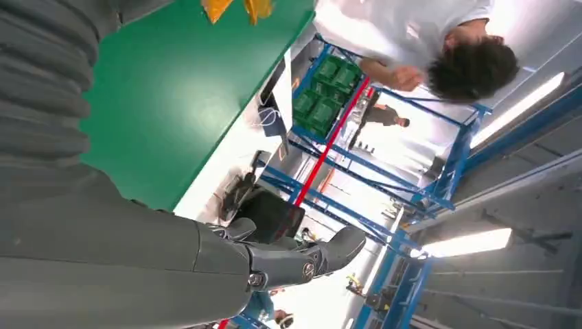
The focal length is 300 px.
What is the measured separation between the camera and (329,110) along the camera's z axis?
3.01 meters
